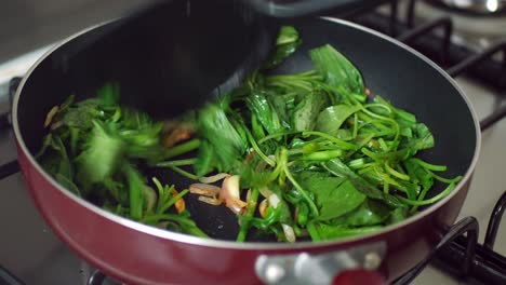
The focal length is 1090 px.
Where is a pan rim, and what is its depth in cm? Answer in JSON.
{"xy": [249, 244], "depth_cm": 56.2}
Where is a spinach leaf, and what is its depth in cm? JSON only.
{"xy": [360, 182], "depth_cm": 69.1}
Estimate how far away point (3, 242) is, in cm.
69.4
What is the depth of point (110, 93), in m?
0.729
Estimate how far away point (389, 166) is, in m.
0.721
